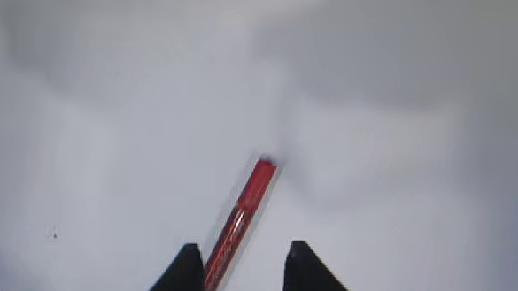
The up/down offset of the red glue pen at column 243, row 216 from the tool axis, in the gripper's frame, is 0.076 m down.
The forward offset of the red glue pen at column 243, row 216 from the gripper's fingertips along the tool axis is 0.145 m.
